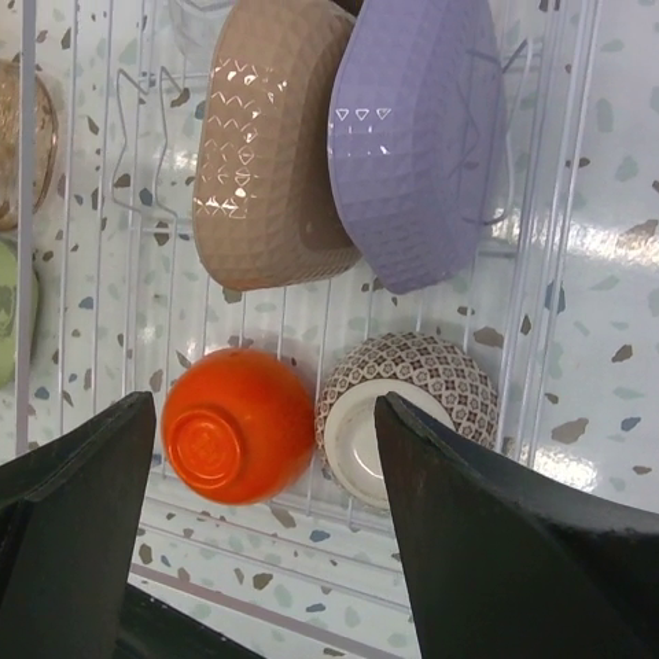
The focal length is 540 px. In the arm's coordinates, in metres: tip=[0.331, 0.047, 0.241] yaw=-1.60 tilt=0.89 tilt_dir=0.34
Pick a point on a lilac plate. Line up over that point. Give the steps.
Lilac plate: at (416, 106)
Where the gripper would land: (391, 351)
Offset right in the image ≈ 0.028 m
Offset up in the image ≈ 0.100 m
Image right, in the arm's axes = (cos(yaw), sin(yaw)) = (cos(-1.60), sin(-1.60)) = (-0.029, -1.000)
Image up, in the arm's axes = (-sin(yaw), cos(yaw)) = (1.000, -0.029)
Move = offset right × image right + offset up × image up = 0.028 × (-0.029, -1.000) + 0.100 × (1.000, -0.029) = (0.099, -0.031) m
Target = tip + move = (0.331, 0.047) + (0.099, -0.031) = (0.430, 0.016) m
Distance to move = √(0.099² + (-0.031)²) = 0.104 m
Lined up before moving (within 0.02 m)? 0.104 ≥ 0.02, so no
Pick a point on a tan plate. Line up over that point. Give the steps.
Tan plate: at (271, 229)
Where the gripper would land: (391, 351)
Offset right in the image ≈ -0.032 m
Offset up in the image ≈ 0.057 m
Image right, in the arm's axes = (cos(yaw), sin(yaw)) = (cos(-1.60), sin(-1.60)) = (-0.029, -1.000)
Image up, in the arm's axes = (-sin(yaw), cos(yaw)) = (1.000, -0.029)
Move = offset right × image right + offset up × image up = -0.032 × (-0.029, -1.000) + 0.057 × (1.000, -0.029) = (0.058, 0.030) m
Target = tip + move = (0.331, 0.047) + (0.058, 0.030) = (0.389, 0.077) m
Distance to move = √(0.058² + 0.030²) = 0.065 m
Lined up before moving (within 0.02 m)? 0.065 ≥ 0.02, so no
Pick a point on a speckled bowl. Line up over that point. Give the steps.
Speckled bowl: at (419, 367)
Where the gripper would land: (391, 351)
Offset right in the image ≈ 0.016 m
Offset up in the image ≈ -0.009 m
Image right, in the arm's axes = (cos(yaw), sin(yaw)) = (cos(-1.60), sin(-1.60)) = (-0.029, -1.000)
Image up, in the arm's axes = (-sin(yaw), cos(yaw)) = (1.000, -0.029)
Move = offset right × image right + offset up × image up = 0.016 × (-0.029, -1.000) + (-0.009) × (1.000, -0.029) = (-0.009, -0.016) m
Target = tip + move = (0.331, 0.047) + (-0.009, -0.016) = (0.322, 0.031) m
Distance to move = √((-0.009)² + (-0.016)²) = 0.018 m
Lined up before moving (within 0.02 m)? 0.018 < 0.02, so yes
